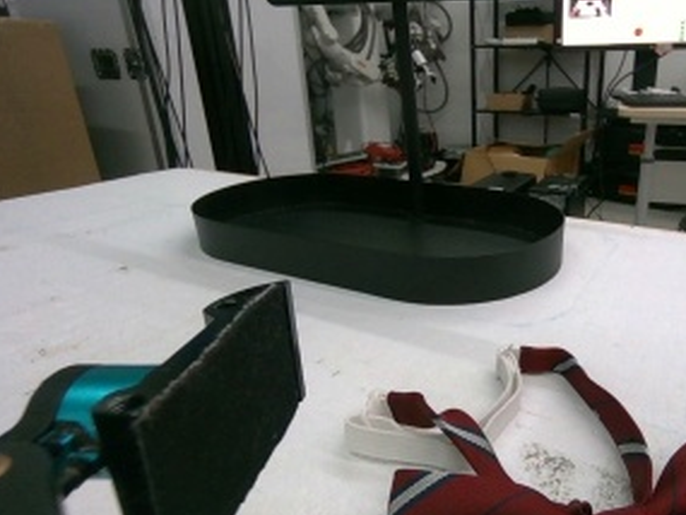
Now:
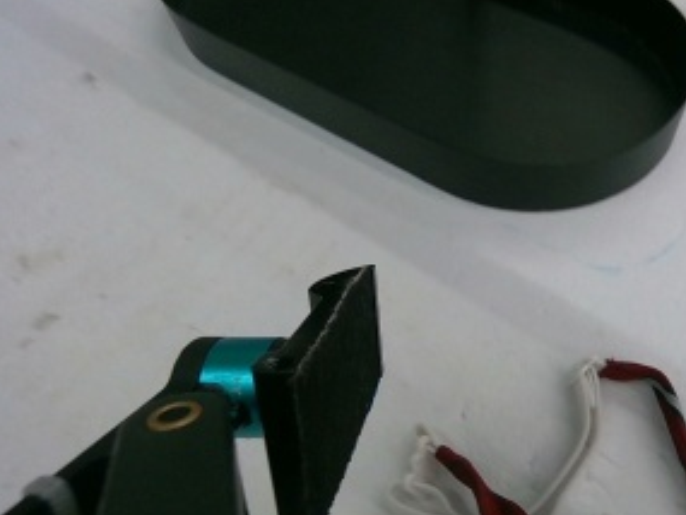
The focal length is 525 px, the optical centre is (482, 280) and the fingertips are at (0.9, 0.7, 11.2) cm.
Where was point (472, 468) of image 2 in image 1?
[418, 397]
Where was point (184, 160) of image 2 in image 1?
[191, 297]
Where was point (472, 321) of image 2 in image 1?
[418, 355]
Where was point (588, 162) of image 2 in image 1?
[502, 254]
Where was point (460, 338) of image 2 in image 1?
[408, 363]
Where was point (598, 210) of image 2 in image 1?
[511, 301]
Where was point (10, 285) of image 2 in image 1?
[26, 364]
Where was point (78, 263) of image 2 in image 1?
[90, 349]
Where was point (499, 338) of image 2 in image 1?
[439, 360]
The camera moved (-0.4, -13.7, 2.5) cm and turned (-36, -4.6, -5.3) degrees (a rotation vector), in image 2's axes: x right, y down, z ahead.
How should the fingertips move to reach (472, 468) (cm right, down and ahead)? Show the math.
Same point in image 1: (418, 397)
Lens distortion: small
Without the rotation = (418, 397) rotated by (36, 4.6, 5.3) degrees = (464, 48)
Shift in y = 48 - 468 = -420 px
Pixels from centre = 48 - 280 = -232 px
Depth = (focal length × move down - pixels from centre × move ahead) / shift = (525 × (-13.7) - (-232) × 2.5) / (-420) = (-7192.5 - (-580)) / (-420) = -6612.5 / (-420) = 15.7 cm
Right of the camera = (x - centre x) × depth / focal length = (472 - 482) × 15.7 / 525 = -0.3 cm
Down from the camera = (y - centre y) × depth / focal length = (468 - 280) × 15.7 / 525 = 5.6 cm
Offset = (right, down, depth) - fingertips = (-0.3, 5.6, 15.7) - (0.9, 0.7, 11.2) = (-1.2, 4.9, 4.5) cm
Between the fingers? no
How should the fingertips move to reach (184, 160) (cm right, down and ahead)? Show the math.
Same point in image 1: (191, 297)
Lens distortion: small
Without the rotation = (191, 297) rotated by (36, 4.6, 5.3) degrees = (205, -101)
Shift in y = -101 - 160 = -261 px
Pixels from centre = -101 - 280 = -381 px
Depth = (focal length × move down - pixels from centre × move ahead) / shift = (525 × (-13.7) - (-381) × 2.5) / (-261) = (-7192.5 - (-952.5)) / (-261) = -6240 / (-261) = 23.9 cm
Right of the camera ≈ -13.7 cm
Down from the camera ≈ -5.6 cm
Offset = (right, down, depth) - fingertips = (-13.7, -5.6, 23.9) - (0.9, 0.7, 11.2) = (-14.6, -6.3, 12.7) cm
Between the fingers? no
